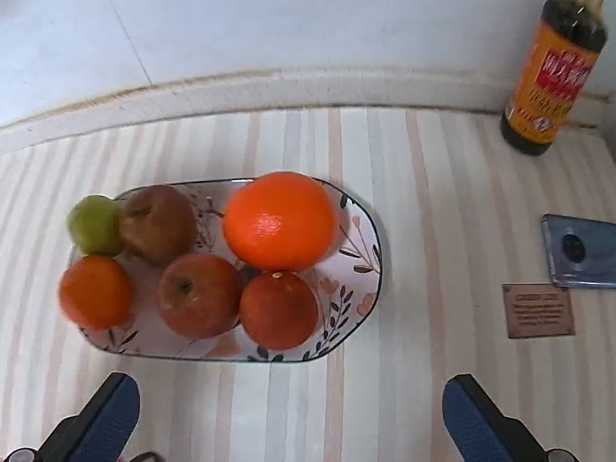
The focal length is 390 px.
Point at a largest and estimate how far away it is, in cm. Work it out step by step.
Position in the image: (280, 220)
Opposite edges: (222, 221), (341, 221)
Size in the image = 341 - 222 = 119 px
True size ≈ 8.4 cm
Distance = focal length * true size / size in the image = 390 * 8.4 / 119 = 27.5 cm
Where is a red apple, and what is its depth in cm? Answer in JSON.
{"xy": [199, 295], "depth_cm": 25.2}
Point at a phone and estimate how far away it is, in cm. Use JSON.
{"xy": [601, 251], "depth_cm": 28.8}
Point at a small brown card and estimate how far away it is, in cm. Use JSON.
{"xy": [539, 311], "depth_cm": 28.4}
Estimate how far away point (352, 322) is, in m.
0.273
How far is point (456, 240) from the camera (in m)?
0.317
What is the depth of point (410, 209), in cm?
33.2
